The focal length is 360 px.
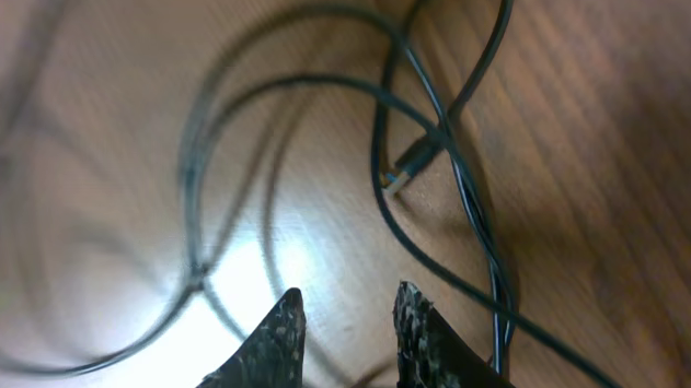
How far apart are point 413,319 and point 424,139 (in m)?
0.114

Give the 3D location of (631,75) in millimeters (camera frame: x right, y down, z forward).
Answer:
(131, -54, 162)

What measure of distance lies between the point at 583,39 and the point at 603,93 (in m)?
0.027

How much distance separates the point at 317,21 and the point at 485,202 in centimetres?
12.7

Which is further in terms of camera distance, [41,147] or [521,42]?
[41,147]

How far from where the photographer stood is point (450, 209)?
0.570 feet

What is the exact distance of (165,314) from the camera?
0.197m

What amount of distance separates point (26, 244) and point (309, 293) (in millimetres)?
180

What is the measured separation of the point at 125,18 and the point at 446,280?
23.3 centimetres

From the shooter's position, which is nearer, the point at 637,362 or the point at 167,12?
the point at 637,362

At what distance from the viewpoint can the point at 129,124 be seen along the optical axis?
8.00 inches

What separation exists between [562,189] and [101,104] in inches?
10.02

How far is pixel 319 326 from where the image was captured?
18.3 centimetres

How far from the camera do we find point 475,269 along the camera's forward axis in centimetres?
17.1

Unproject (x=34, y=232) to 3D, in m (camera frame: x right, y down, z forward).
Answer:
(-0.190, 0.023, 0.212)

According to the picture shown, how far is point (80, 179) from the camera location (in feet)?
0.681

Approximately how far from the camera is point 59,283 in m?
0.208

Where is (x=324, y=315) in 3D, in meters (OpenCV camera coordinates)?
(-0.011, 0.062, 0.182)

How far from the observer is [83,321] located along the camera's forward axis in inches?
8.07

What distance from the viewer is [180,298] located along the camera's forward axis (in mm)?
195

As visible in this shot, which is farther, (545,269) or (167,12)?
(167,12)
